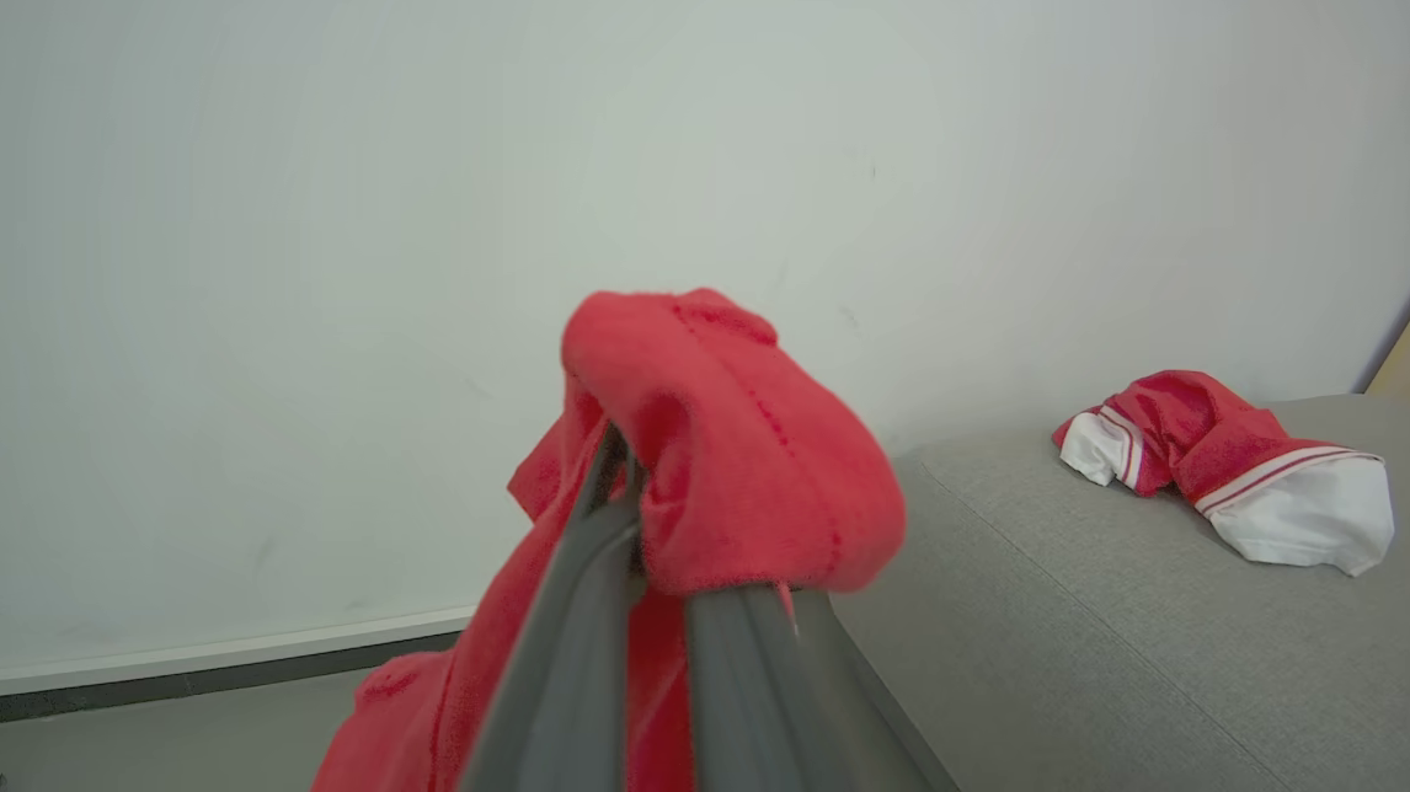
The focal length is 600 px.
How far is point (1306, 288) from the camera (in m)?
0.986
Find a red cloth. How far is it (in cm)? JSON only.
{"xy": [1208, 439], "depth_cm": 51.5}
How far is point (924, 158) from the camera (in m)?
0.641
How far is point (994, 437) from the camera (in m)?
0.669
